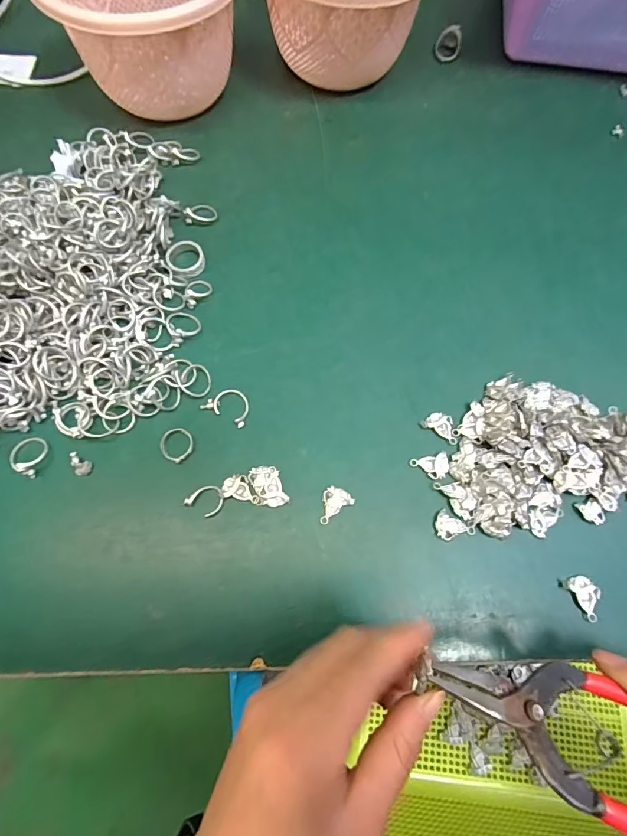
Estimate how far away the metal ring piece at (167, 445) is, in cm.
26.2
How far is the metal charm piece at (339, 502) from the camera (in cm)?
25.2
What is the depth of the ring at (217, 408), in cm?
27.2
